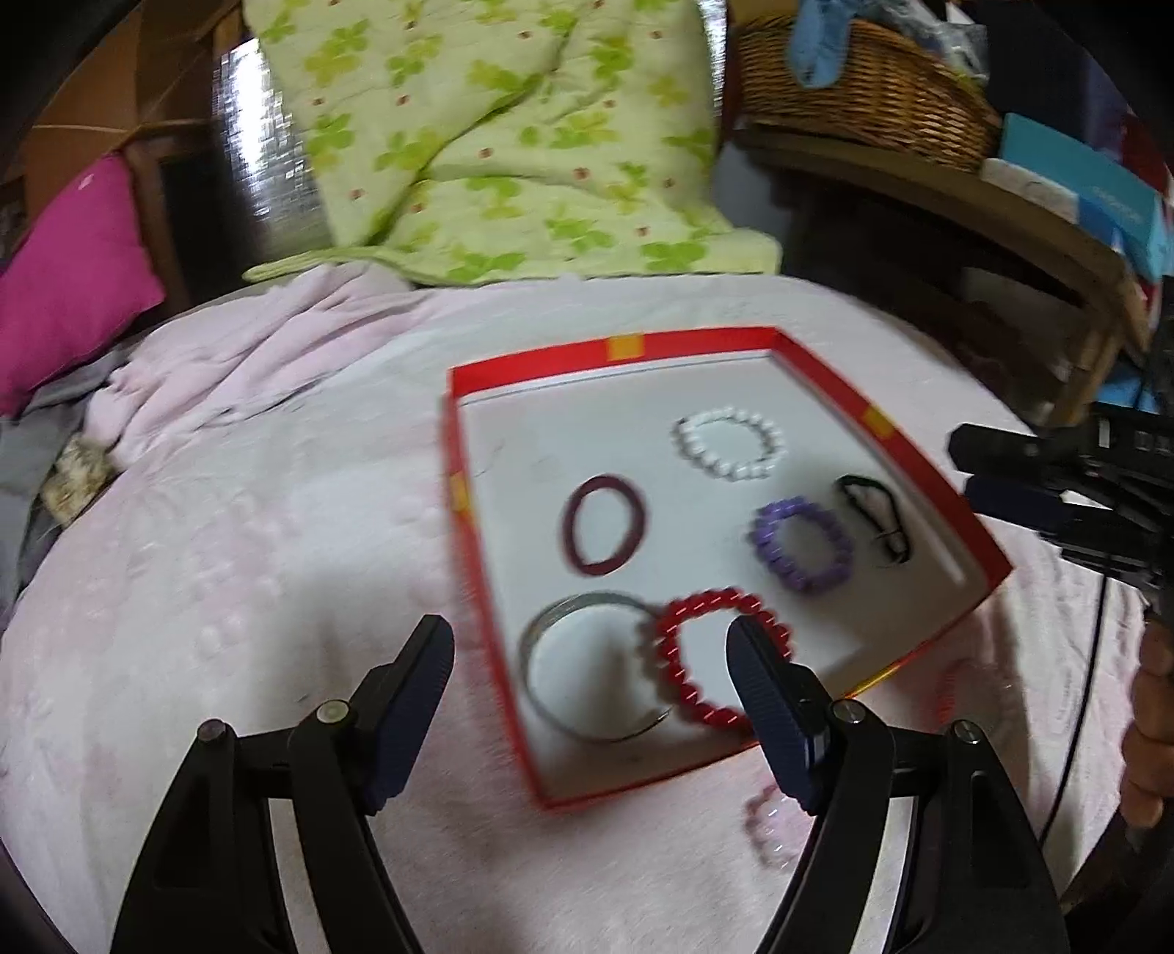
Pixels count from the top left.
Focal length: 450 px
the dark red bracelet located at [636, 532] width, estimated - 4 centimeters
